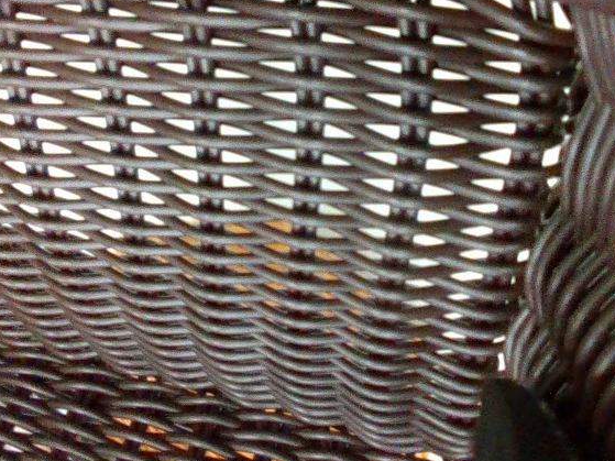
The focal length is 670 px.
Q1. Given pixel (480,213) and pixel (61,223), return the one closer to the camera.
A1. pixel (480,213)

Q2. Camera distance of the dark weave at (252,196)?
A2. 17.8 cm

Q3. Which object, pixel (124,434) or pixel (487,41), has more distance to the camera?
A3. pixel (124,434)

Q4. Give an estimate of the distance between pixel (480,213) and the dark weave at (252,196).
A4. 5.8 cm

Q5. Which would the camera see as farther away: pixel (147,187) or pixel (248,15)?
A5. pixel (147,187)

